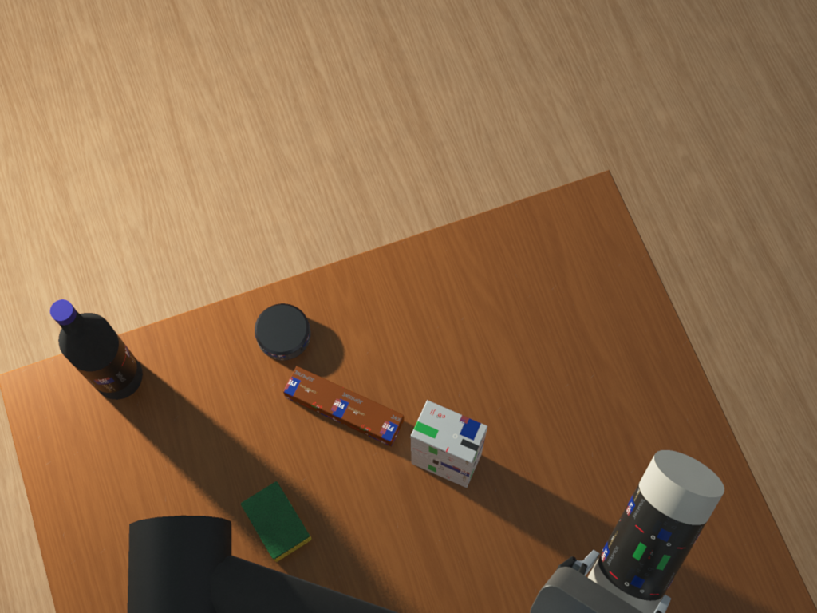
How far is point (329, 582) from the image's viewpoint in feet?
5.464

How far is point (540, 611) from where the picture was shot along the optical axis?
49.74 inches

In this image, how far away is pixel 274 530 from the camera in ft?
5.438

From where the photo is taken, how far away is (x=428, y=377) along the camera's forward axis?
1.772 metres

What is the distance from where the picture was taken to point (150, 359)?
1786 mm

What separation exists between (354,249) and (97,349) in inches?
52.76

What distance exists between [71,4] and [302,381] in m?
1.851

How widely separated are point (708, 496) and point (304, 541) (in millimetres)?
633

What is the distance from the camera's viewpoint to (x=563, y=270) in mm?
1831

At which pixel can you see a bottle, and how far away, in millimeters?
[96, 351], 1582 millimeters

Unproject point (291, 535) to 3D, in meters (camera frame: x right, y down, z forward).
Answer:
(-0.170, 0.332, 1.655)

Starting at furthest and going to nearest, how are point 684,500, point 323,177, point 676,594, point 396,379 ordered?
point 323,177 → point 396,379 → point 676,594 → point 684,500

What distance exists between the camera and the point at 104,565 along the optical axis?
5.502 ft

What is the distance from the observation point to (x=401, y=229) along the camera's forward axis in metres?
2.890

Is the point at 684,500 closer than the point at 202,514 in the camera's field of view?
Yes

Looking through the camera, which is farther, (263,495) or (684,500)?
(263,495)

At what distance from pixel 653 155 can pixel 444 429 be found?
5.283 ft

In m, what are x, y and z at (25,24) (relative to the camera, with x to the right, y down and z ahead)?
(-1.044, -0.769, 3.111)

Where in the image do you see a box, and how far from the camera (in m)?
[344,405], 1.721 m
